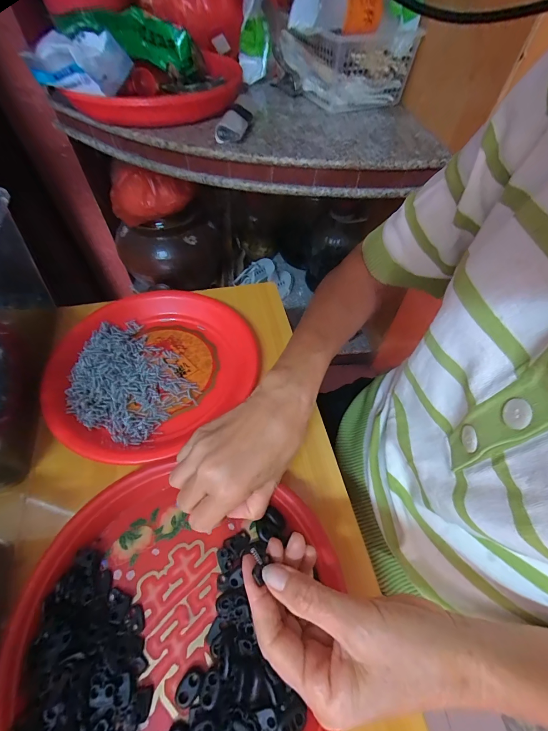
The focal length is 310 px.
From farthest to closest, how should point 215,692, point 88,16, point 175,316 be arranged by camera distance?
point 88,16 > point 175,316 > point 215,692

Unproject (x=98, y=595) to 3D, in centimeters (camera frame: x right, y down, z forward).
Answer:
(-14.0, 18.3, 24.9)

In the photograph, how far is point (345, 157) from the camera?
53.1 cm

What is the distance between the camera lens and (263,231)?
1.076m

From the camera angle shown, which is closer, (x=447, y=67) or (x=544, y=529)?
(x=544, y=529)

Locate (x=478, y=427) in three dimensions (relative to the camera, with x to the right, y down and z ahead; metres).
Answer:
(0.134, 0.041, 0.205)

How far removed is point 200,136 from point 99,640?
0.711 meters

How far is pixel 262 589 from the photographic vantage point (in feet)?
0.648

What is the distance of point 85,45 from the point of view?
0.469 metres

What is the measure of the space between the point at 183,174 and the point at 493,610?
0.732 metres

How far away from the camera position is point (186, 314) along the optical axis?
0.425 m

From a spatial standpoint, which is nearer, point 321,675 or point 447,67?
point 321,675

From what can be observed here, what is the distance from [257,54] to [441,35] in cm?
38.9

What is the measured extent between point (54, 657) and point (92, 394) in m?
0.215

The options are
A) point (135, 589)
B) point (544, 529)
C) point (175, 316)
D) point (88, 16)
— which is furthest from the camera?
point (88, 16)

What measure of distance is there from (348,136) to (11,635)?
78.9 centimetres

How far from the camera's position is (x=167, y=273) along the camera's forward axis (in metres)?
0.858

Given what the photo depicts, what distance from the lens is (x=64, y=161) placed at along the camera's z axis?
0.741m

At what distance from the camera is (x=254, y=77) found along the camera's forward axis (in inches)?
28.47

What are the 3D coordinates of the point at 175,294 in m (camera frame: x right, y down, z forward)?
(-0.135, -0.097, 0.429)

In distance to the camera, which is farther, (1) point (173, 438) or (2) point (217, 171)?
(2) point (217, 171)

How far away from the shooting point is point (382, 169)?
1.750ft

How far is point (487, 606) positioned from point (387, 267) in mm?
318
